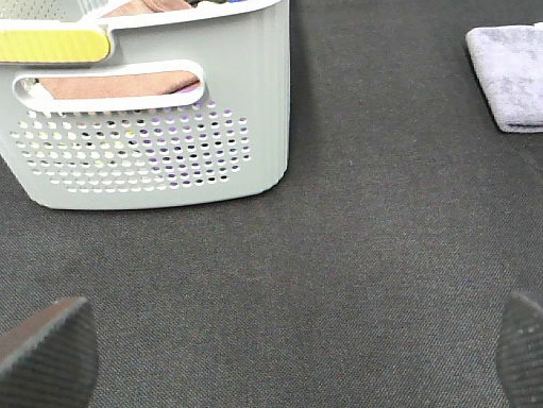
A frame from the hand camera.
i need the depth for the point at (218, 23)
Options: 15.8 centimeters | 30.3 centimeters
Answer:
30.3 centimeters
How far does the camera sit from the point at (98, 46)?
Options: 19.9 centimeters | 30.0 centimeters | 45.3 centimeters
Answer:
30.0 centimeters
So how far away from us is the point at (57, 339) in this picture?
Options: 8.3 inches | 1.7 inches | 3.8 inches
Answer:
3.8 inches
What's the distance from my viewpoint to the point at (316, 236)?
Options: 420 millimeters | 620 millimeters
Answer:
420 millimeters
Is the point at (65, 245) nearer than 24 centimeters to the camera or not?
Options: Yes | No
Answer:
No
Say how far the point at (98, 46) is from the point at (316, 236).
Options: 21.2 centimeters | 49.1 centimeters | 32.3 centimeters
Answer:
21.2 centimeters
